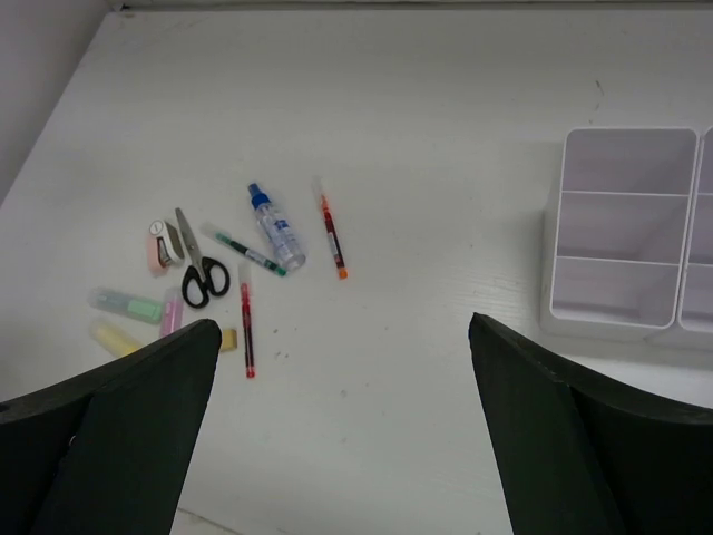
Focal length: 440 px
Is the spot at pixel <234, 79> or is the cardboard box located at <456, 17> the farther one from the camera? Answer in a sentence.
I can't tell, because I don't see any cardboard box.
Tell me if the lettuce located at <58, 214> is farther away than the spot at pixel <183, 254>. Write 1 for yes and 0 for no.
No lettuce in view, so I can't say.
What is the depth value of the thin orange-red pen located at <331, 236>? Tell me briefly.
21 inches, roughly.
Give the pixel coordinates of any white translucent plastic divided box.
<618, 229>
